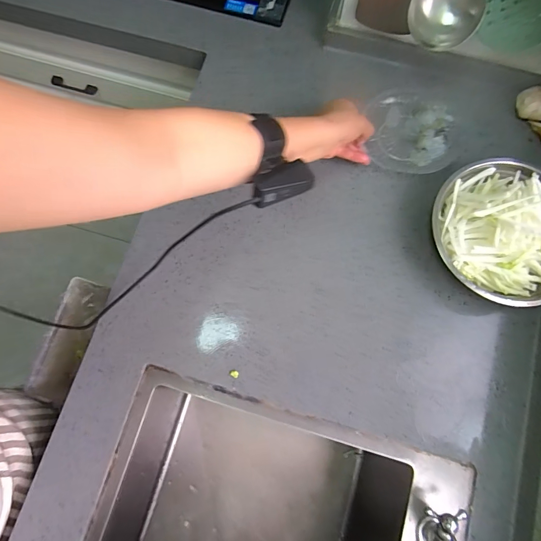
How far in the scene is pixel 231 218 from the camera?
1.730ft

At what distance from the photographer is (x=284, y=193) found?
1.282 ft

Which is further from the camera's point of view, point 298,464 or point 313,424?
point 298,464

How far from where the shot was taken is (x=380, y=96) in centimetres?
55.0

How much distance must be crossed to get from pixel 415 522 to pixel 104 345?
454 millimetres

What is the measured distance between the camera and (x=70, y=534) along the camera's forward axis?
43.4 centimetres

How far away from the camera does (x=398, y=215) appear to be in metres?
0.53

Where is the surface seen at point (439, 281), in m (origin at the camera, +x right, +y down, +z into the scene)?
(0.237, 0.015, 0.508)

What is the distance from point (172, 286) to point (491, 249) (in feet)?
1.38

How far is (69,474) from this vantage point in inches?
17.53

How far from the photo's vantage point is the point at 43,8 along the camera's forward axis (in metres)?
0.60

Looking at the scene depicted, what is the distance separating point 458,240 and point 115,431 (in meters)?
0.51

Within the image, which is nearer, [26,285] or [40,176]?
[40,176]

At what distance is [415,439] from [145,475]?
0.40 metres

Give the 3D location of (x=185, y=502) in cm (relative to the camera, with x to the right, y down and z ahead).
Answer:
(-14.1, 38.8, 60.3)

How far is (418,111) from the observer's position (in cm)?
54.6

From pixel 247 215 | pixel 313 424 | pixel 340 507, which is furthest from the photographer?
pixel 340 507

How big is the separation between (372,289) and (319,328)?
9.3cm

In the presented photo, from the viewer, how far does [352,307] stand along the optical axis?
499 mm

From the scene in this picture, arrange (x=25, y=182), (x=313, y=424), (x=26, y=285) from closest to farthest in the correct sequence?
(x=25, y=182), (x=313, y=424), (x=26, y=285)

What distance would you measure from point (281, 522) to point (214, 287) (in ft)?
1.35

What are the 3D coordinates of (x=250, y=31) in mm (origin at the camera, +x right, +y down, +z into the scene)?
(-34, -401, 605)

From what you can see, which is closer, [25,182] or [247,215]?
[25,182]
